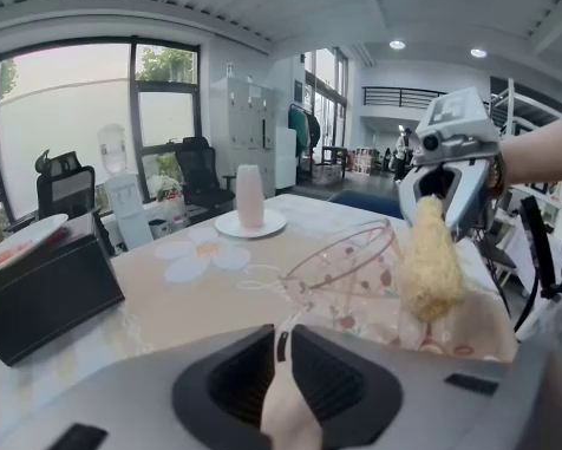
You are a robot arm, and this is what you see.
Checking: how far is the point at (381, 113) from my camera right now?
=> approximately 4.26 m
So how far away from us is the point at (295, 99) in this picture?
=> approximately 3.11 m
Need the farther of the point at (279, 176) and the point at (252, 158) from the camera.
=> the point at (279, 176)
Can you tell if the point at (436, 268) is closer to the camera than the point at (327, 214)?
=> yes
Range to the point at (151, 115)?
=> approximately 1.78 m
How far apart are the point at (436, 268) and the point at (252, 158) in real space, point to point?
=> approximately 2.50 m
